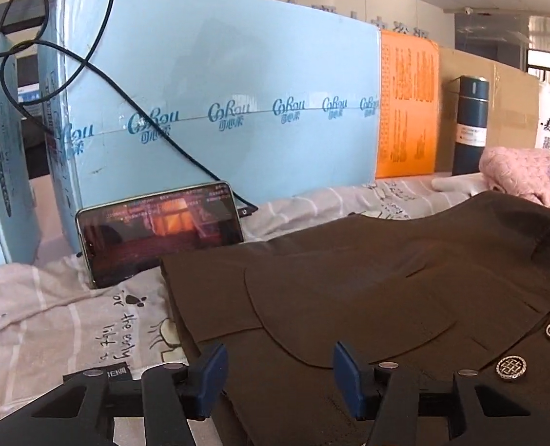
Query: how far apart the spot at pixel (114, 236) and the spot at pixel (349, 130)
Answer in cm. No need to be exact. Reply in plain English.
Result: Best guess: 37 cm.
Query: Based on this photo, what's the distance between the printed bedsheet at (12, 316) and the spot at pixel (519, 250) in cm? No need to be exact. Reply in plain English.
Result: My estimate is 49 cm.
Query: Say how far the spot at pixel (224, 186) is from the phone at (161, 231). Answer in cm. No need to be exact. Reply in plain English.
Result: I'd say 9 cm.
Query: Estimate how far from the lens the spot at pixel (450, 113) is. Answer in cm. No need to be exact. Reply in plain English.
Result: Around 70 cm.
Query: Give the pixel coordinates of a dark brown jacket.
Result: (378, 277)
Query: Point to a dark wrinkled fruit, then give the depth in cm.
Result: I don't see a dark wrinkled fruit.
